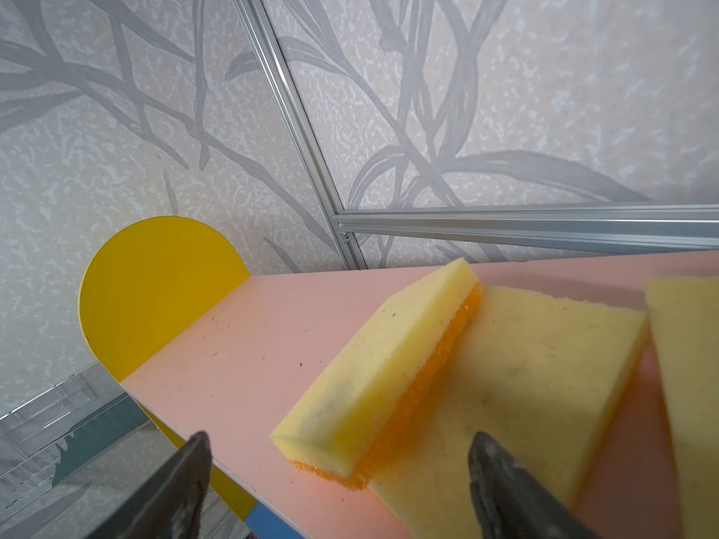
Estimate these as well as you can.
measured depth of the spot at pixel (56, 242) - 39.6 cm
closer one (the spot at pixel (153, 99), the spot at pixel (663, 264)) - the spot at pixel (663, 264)
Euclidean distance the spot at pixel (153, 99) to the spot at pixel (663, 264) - 59.9 cm
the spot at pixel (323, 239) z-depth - 63.7 cm
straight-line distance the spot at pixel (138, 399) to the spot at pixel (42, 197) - 32.2 cm
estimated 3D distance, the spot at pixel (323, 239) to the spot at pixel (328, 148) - 17.2 cm
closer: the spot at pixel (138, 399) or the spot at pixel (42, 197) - the spot at pixel (138, 399)
